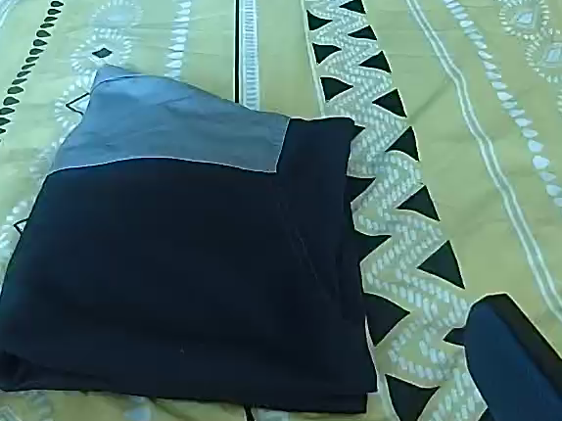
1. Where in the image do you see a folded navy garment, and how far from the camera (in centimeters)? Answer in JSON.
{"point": [191, 266], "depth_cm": 40.7}
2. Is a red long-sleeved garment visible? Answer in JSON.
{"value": false}
